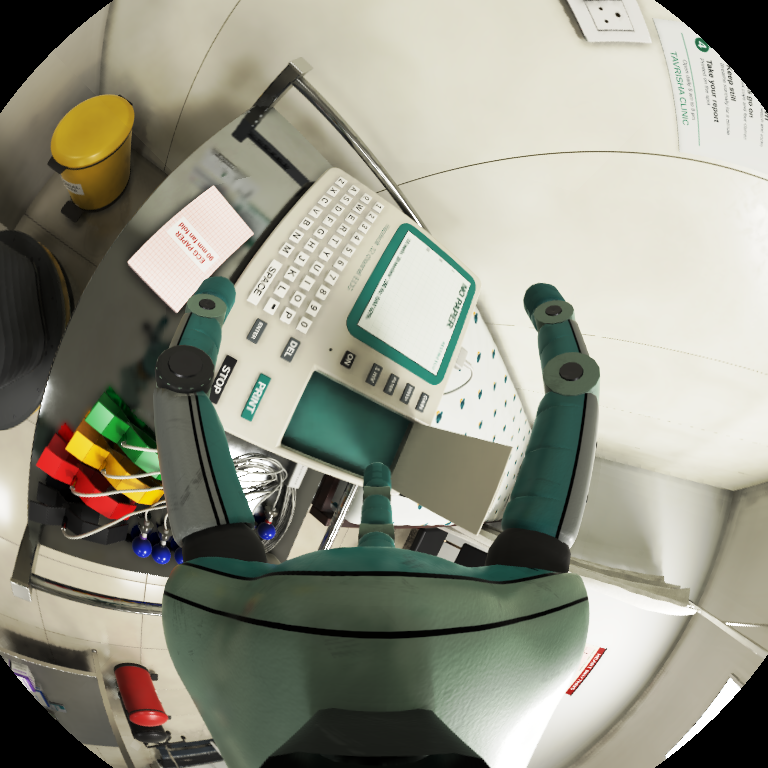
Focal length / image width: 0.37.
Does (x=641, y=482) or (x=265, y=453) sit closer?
(x=265, y=453)

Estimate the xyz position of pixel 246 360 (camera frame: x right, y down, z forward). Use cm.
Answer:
(-15.6, -2.7, 29.6)

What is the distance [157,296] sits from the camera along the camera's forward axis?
24.5 centimetres

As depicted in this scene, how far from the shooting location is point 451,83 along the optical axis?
9.65 inches

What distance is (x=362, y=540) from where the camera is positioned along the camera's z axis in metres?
0.120

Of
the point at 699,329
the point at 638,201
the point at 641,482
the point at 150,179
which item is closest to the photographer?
the point at 638,201

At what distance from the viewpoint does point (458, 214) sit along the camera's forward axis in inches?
20.63

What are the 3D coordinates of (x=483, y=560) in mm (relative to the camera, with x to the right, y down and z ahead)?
(670, 1188, 1570)

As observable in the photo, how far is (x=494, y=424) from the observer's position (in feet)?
3.573

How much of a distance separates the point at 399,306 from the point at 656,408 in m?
1.147

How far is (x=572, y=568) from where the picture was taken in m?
1.002

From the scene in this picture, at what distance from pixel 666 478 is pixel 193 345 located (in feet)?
8.522

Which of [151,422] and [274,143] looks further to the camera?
[274,143]

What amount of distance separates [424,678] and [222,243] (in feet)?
1.259

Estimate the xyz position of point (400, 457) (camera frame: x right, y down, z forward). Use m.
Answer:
(0.024, 0.105, 0.394)

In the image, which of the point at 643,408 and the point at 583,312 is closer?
the point at 583,312

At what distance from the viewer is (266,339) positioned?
30.6 centimetres

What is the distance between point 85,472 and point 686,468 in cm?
250.3

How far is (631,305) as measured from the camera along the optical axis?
474 millimetres

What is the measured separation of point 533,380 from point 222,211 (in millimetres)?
1224

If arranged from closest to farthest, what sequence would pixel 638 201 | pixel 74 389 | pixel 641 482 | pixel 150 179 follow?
pixel 74 389, pixel 638 201, pixel 150 179, pixel 641 482

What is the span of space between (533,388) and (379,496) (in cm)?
125.5

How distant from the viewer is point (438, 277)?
16.54 inches
